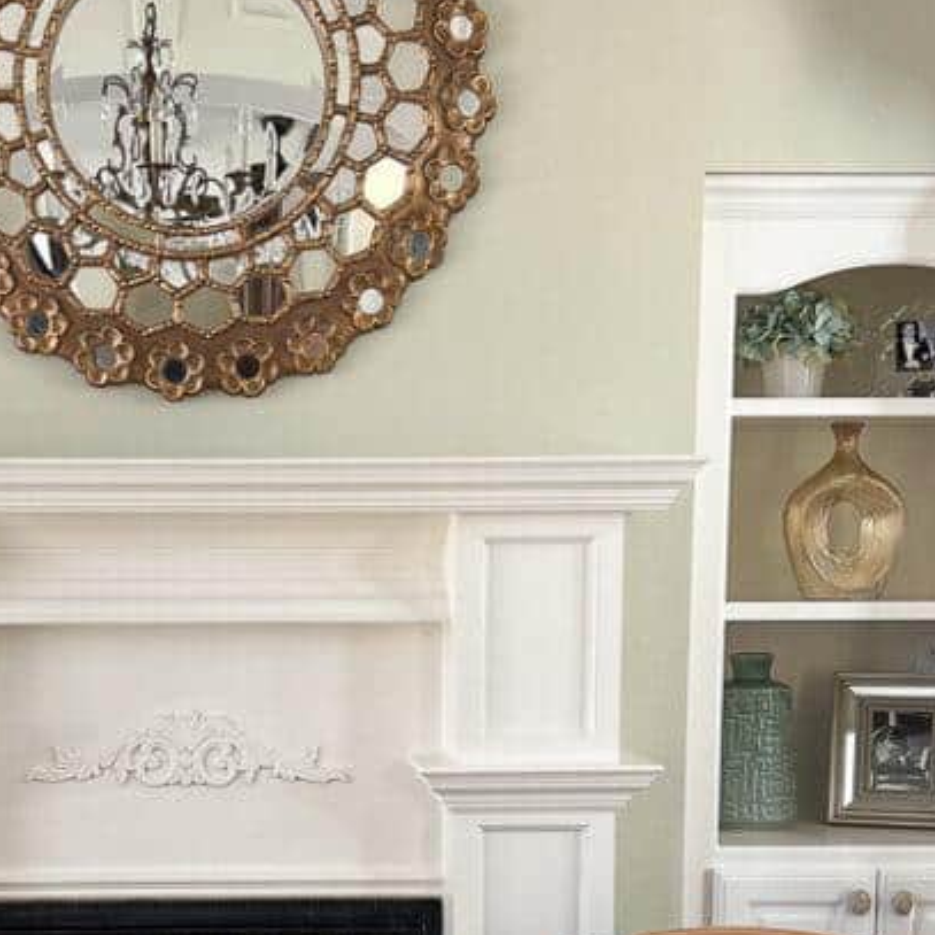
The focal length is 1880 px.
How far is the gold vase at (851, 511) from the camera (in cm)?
360.9
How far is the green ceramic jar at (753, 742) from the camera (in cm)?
366.6
